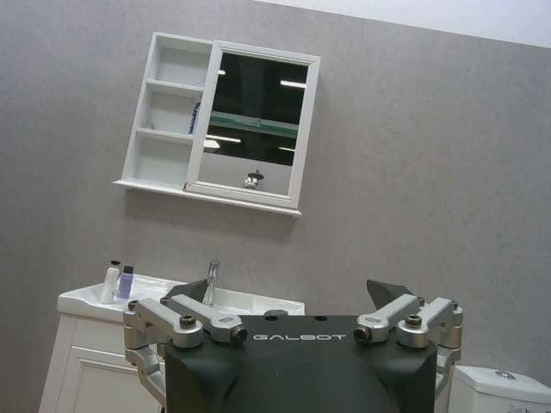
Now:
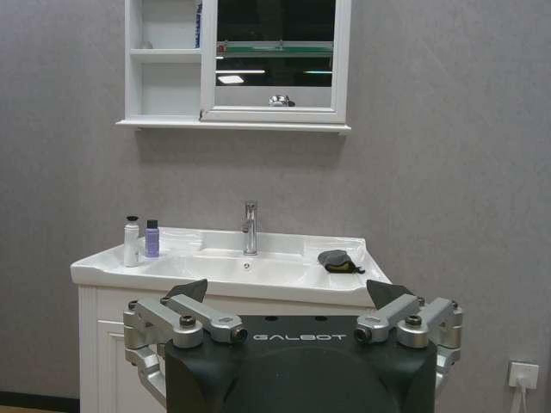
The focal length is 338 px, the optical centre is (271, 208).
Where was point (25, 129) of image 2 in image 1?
[27, 174]
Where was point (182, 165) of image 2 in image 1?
[161, 223]
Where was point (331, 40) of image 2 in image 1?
[293, 146]
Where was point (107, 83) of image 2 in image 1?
[109, 148]
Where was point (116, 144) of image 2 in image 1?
[107, 198]
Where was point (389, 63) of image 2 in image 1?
[335, 168]
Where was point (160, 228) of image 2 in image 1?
[134, 274]
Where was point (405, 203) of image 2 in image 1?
[340, 277]
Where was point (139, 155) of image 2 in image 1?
[125, 210]
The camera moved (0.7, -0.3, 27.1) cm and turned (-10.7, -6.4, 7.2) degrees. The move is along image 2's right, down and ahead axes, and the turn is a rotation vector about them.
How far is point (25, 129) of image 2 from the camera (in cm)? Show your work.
Match in image 1: (27, 174)
Lens distortion: small
Without the rotation = (27, 174) rotated by (10.7, 6.4, -7.2) degrees = (69, 141)
Parallax in x = 69 − 25 = 44 px
Pixels from centre = 69 − 271 = -202 px
Depth = (focal length × move right − pixels from centre × move ahead) ÷ parallax = (338 × 0.7 − (-202) × 27.1) ÷ 44 = (236.6 − (-5474.2)) ÷ 44 = 5710.8 ÷ 44 = 129.8 cm
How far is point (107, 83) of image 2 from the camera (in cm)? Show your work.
Match in image 1: (109, 148)
Lens distortion: small
Without the rotation = (109, 148) rotated by (10.7, 6.4, -7.2) degrees = (137, 104)
Parallax in x = 137 − 107 = 30 px
Pixels from centre = 137 − 271 = -134 px
Depth = (focal length × move right − pixels from centre × move ahead) ÷ parallax = (338 × 0.7 − (-134) × 27.1) ÷ 30 = (236.6 − (-3631.4)) ÷ 30 = 3868 ÷ 30 = 128.9 cm
